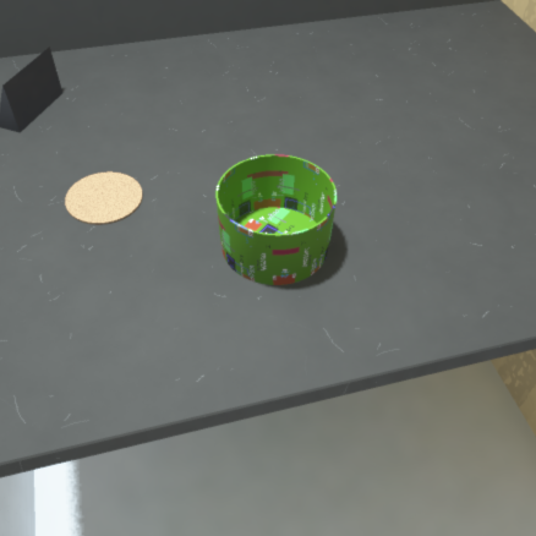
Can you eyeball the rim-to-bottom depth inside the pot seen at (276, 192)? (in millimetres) 86
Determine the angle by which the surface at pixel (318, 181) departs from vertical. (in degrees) 1
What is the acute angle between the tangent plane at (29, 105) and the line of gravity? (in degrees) 0
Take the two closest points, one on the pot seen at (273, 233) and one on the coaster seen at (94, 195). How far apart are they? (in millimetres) 129
